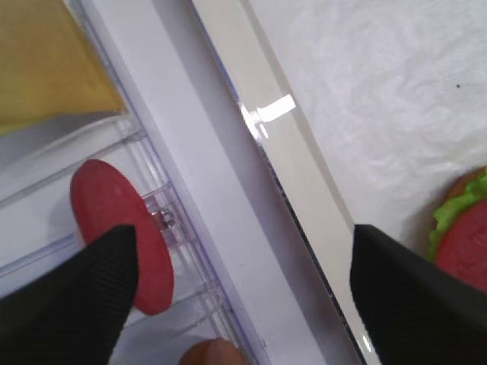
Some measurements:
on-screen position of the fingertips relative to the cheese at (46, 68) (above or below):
Below
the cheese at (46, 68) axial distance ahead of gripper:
9.3 cm
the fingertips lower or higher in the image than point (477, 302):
Higher
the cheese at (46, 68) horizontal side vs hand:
Left
